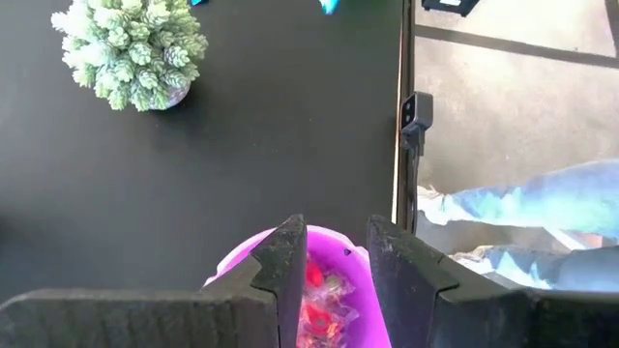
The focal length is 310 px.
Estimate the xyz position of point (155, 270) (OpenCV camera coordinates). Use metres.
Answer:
(-0.187, 0.112, 0.372)

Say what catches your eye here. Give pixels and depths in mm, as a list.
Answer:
- purple basket (358,290): 350 mm

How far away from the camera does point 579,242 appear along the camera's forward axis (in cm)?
127.9

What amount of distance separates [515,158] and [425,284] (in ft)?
5.381

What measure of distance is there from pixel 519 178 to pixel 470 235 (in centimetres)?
37.5

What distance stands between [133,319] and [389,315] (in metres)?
0.068

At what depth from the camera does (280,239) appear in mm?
83

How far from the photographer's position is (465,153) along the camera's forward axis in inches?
55.13

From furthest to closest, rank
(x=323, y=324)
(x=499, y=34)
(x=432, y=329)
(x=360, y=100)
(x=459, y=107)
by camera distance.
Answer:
(x=499, y=34), (x=459, y=107), (x=360, y=100), (x=323, y=324), (x=432, y=329)

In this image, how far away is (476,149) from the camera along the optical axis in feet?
4.634

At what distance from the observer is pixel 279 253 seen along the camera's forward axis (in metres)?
0.074

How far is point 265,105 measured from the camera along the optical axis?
17.44 inches

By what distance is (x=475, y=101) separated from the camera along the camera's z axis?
1.474m

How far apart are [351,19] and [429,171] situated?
0.998 meters

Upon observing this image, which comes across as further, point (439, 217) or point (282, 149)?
point (439, 217)

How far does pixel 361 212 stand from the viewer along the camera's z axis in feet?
1.376

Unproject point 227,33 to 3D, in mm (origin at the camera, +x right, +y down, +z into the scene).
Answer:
(-126, -215, 467)

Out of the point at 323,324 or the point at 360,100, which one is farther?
the point at 360,100
